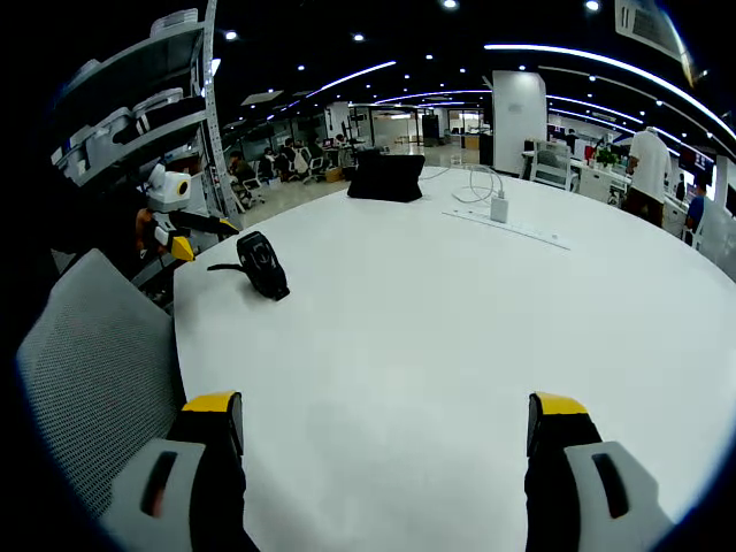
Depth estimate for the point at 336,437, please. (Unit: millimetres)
166 mm
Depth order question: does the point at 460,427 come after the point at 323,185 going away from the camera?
no
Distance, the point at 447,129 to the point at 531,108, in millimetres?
2330 mm
